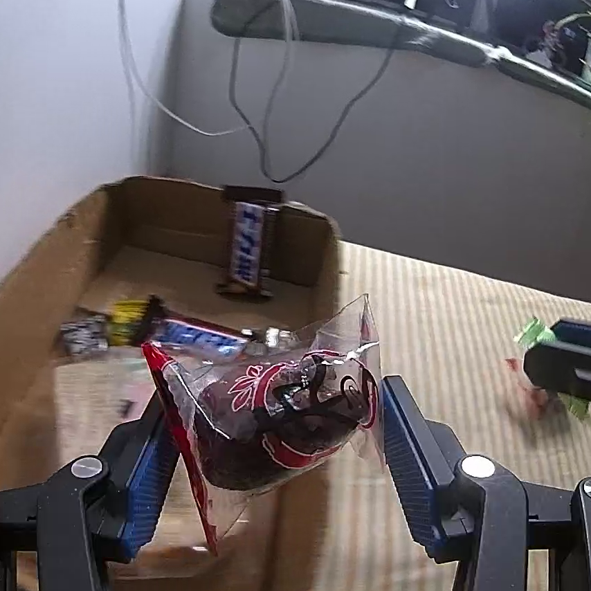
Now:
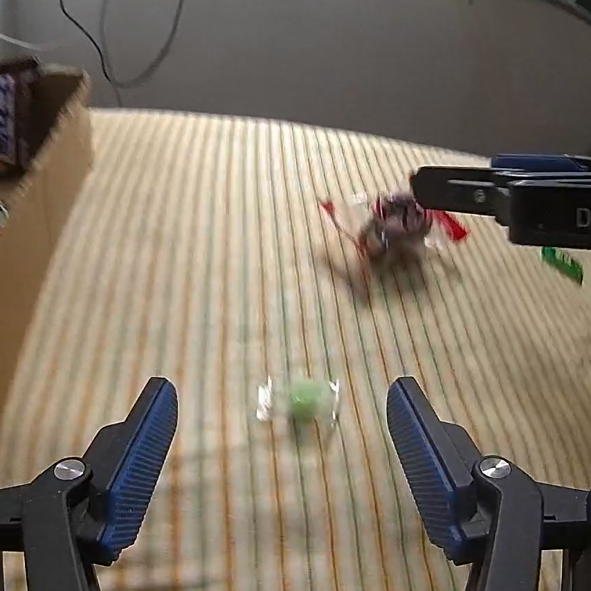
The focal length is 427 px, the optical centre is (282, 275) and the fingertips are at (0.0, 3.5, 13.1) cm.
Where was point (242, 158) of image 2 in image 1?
[437, 306]
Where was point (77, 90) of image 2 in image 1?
[331, 235]
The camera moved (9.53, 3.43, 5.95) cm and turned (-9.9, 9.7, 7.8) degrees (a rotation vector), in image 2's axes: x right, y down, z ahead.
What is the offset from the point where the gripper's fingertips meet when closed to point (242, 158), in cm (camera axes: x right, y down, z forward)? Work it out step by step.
In image 1: (437, 306)
Lens distortion: too large to triangulate
Estimated depth ≈ 28.8 cm
Right of the camera ≈ -2.8 cm
Down from the camera ≈ -8.1 cm
Offset = (right, down, depth) − fingertips = (-2.8, -8.1, 28.8) − (0.0, 3.5, 13.1) = (-2.8, -11.6, 15.7) cm
Between the fingers? no
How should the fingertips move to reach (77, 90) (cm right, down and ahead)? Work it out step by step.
In image 1: (331, 235)
Lens distortion: too large to triangulate
Estimated depth ≈ 21.8 cm
Right of the camera ≈ -12.3 cm
Down from the camera ≈ -11.2 cm
Offset = (right, down, depth) − fingertips = (-12.3, -11.2, 21.8) − (0.0, 3.5, 13.1) = (-12.3, -14.7, 8.7) cm
Between the fingers? no
